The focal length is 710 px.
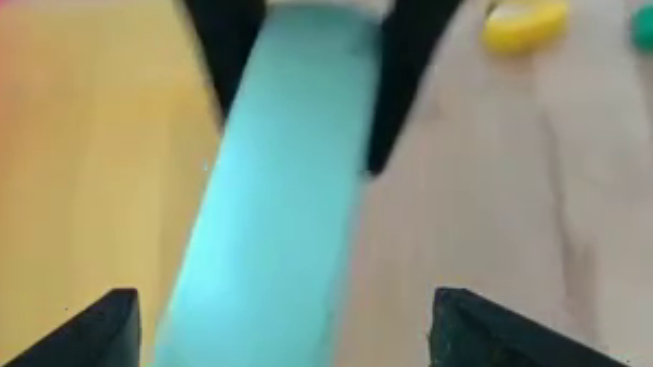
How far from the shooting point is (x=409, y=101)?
0.509 ft

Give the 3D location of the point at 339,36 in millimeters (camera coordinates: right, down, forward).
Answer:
(2, -32, 155)

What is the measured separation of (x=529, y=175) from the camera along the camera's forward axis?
1.128ft

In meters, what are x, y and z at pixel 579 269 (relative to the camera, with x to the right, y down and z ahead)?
(0.106, 0.037, 0.324)

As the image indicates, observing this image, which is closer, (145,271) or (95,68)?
(145,271)

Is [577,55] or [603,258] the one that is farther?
[577,55]

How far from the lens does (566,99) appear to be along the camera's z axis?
1.175ft

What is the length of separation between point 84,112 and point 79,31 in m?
0.050

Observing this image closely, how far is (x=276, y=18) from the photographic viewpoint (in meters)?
0.158

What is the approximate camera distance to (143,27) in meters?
0.349

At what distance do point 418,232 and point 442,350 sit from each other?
9.25 inches

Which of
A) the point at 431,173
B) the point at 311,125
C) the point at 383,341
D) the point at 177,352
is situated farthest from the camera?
the point at 431,173

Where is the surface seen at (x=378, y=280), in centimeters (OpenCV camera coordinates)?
(2.2, 4.4, 32.9)

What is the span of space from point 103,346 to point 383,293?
0.252 metres

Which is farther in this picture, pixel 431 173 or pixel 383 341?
pixel 431 173

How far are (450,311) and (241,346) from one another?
33 mm

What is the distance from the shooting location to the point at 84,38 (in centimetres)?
35.6

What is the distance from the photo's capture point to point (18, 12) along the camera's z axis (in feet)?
1.106

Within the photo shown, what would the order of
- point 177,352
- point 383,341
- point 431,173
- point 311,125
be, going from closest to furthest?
1. point 177,352
2. point 311,125
3. point 383,341
4. point 431,173

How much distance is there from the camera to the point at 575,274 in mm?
323

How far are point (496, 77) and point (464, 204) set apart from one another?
0.070m

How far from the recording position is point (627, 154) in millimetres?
344

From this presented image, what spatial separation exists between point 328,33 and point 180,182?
0.716 ft
